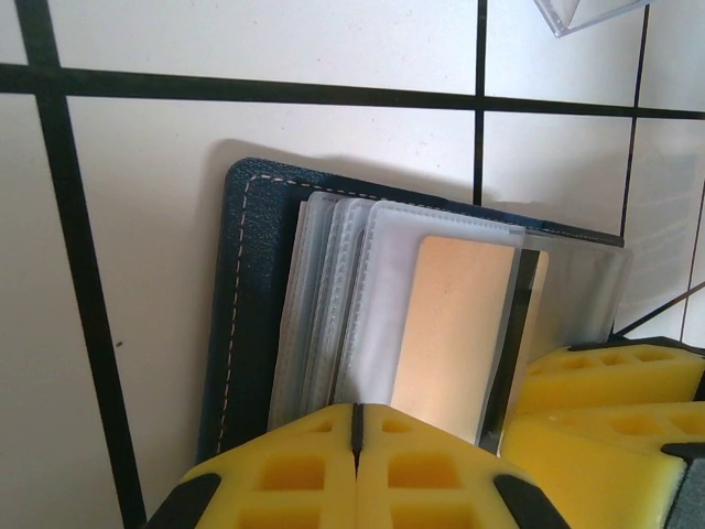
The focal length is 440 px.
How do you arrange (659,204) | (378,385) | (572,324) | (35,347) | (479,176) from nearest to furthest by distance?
(35,347) < (378,385) < (479,176) < (572,324) < (659,204)

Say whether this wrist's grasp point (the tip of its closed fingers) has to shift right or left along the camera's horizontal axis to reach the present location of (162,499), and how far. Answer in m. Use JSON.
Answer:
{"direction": "left", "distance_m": 0.039}

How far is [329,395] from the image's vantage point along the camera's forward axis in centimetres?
9.2

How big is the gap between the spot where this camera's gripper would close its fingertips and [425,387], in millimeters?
22

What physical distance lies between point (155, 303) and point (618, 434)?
0.10m

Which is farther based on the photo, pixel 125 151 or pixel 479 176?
pixel 479 176

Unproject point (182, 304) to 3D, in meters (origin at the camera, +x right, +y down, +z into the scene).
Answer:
(-0.031, 0.007, 0.081)

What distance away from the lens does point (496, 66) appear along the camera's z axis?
12.1 centimetres

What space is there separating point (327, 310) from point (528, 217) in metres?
0.09

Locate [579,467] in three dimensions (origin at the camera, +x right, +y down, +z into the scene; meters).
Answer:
(0.054, 0.047, 0.101)

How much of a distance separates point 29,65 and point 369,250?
0.06m

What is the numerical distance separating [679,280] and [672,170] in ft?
0.23

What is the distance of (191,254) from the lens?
0.264 ft

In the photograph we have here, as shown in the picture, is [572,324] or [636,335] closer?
[572,324]

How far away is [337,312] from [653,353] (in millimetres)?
116

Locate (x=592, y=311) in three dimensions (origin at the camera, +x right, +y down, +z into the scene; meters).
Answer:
(0.094, 0.017, 0.168)

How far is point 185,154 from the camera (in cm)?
7.7

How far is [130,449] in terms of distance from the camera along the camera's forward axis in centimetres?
8.0

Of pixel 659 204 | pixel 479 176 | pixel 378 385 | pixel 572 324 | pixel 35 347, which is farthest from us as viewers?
pixel 659 204

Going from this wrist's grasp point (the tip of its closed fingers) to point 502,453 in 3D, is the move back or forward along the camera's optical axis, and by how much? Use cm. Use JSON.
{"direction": "forward", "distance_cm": 2.6}

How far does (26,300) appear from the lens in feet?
0.22

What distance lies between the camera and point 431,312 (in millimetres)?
102

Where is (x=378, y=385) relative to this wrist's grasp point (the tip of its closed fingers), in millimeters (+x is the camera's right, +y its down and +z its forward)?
(5, -8, 3)

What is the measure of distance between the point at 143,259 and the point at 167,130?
2.3 cm

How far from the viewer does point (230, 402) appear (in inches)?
3.36

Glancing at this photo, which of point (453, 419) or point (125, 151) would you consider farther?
point (453, 419)

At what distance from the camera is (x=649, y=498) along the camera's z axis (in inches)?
3.55
